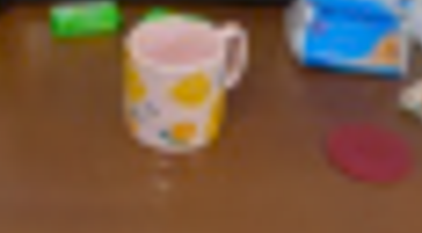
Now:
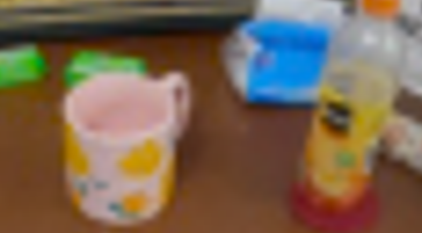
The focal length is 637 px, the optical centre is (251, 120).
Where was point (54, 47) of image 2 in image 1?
[132, 5]
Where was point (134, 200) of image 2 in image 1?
[183, 128]
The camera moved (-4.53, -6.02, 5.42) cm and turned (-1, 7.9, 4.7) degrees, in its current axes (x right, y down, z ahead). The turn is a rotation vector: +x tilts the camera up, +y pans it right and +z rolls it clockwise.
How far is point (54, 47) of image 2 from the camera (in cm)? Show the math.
Same point in image 1: (132, 5)
Lens distortion: too large to triangulate
Depth by eye ≈ 74.7 cm
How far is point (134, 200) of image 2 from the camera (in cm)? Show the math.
Same point in image 1: (183, 128)
Lens distortion: small
With the camera's turn undone = (183, 128) rotated by (1, -7.9, -4.7) degrees = (93, 126)
Disparity in y = 126 − 200 = -74 px
Pixels from centre = 126 − 120 = 6 px
Depth = (focal length × move down − pixels from centre × move ahead) / disparity = (637 × (-6.02) − 6 × 5.42) / (-74) = (-3834.74 − 32.52) / (-74) = -3867.26 / (-74) = 52.3 cm
